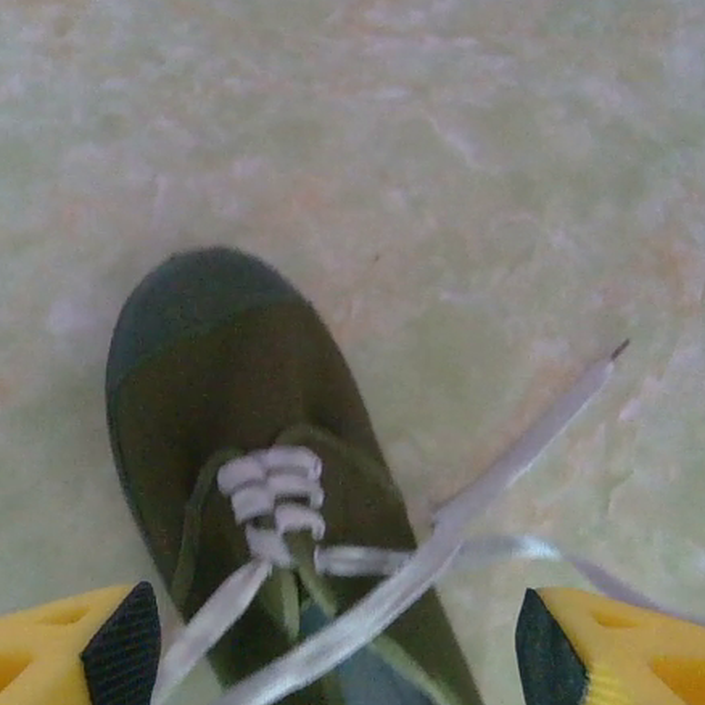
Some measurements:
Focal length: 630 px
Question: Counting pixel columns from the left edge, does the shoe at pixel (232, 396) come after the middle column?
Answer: no

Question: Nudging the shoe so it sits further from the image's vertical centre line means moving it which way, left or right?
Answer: left

